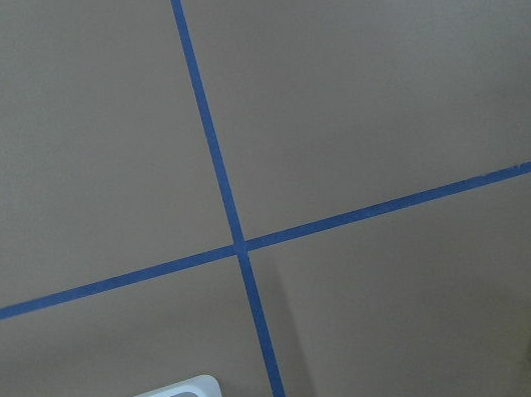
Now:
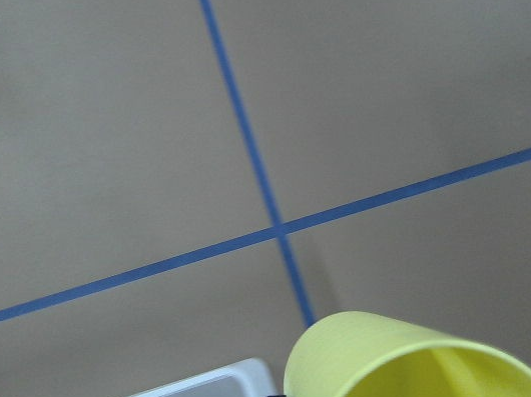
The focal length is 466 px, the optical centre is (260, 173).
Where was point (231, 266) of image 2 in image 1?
[190, 282]
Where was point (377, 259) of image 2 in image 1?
[333, 278]
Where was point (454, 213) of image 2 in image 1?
[405, 236]
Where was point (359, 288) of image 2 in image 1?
[316, 306]
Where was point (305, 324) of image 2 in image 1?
[262, 341]
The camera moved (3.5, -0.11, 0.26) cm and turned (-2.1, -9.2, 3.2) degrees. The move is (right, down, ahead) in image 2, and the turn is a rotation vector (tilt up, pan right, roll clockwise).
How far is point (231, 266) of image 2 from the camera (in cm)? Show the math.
Same point in image 1: (190, 282)
Lens distortion: small
With the camera's turn undone = (190, 282) rotated by (2.1, 9.2, -3.2) degrees = (271, 265)
Disparity in x = 271 - 231 = 40 px
Pixels from centre = 271 - 260 = 11 px
Depth = (focal length * move right - pixels from centre * move ahead) / disparity = (466 * 3.5 - 11 * 0.26) / 40 = (1631 - 2.86) / 40 = 1628.14 / 40 = 40.7 cm
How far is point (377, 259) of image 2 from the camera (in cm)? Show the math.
Same point in image 1: (333, 278)
Lens distortion: small
With the camera's turn undone = (333, 278) rotated by (2.1, 9.2, -3.2) degrees = (417, 258)
Disparity in x = 417 - 377 = 40 px
Pixels from centre = 417 - 260 = 157 px
Depth = (focal length * move right - pixels from centre * move ahead) / disparity = (466 * 3.5 - 157 * 0.26) / 40 = (1631 - 40.82) / 40 = 1590.18 / 40 = 39.8 cm
